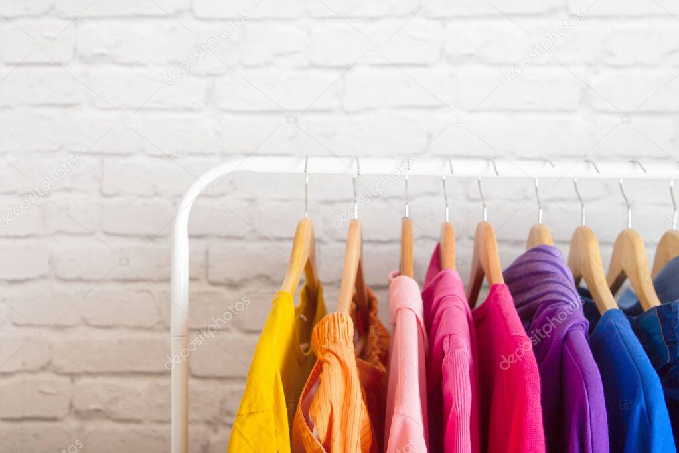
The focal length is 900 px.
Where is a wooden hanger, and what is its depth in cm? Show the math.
Location: (354, 269)
Endpoints: (357, 157), (358, 331)
Size in pixels = √((358 − 357)² + (331 − 157)²) = 174 px
Actual size ≈ 19.3 cm
Distance from the camera = focal length × actual size / size in pixels = 900 × 19.3 / 174 = 99.8 cm
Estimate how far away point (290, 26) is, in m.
1.25
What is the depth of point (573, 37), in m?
1.24
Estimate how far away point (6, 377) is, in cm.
134.5
